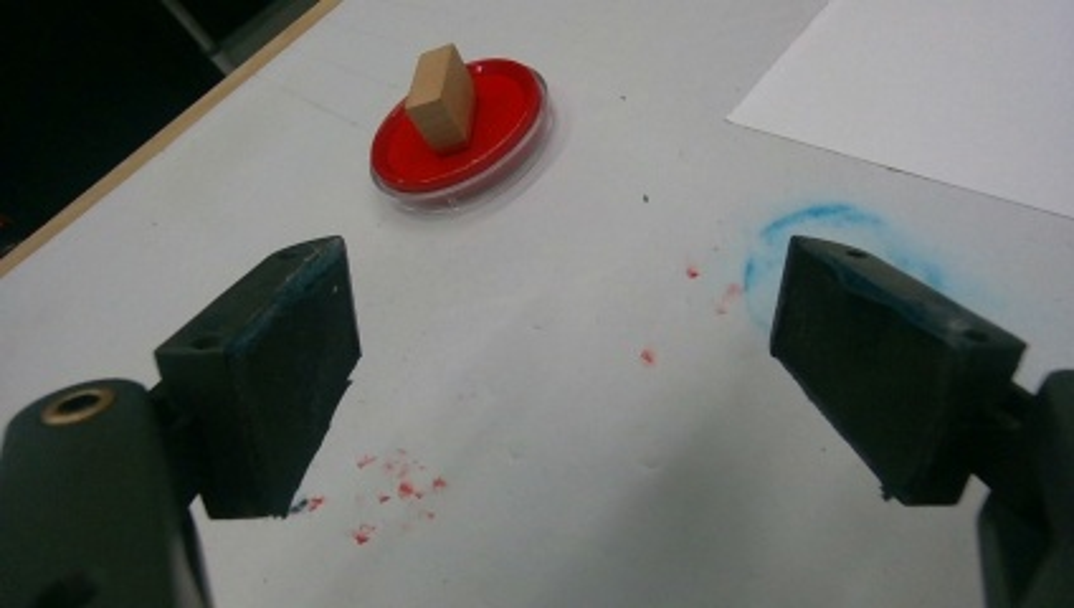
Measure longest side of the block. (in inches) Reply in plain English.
I'd put the block at 1.6 inches.

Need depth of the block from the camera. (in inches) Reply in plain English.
Approximately 7.6 inches.

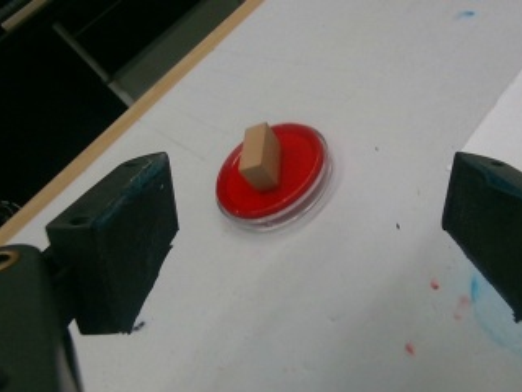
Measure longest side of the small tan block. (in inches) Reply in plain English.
I'd put the small tan block at 1.6 inches.

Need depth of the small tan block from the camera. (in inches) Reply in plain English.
Approximately 7.9 inches.

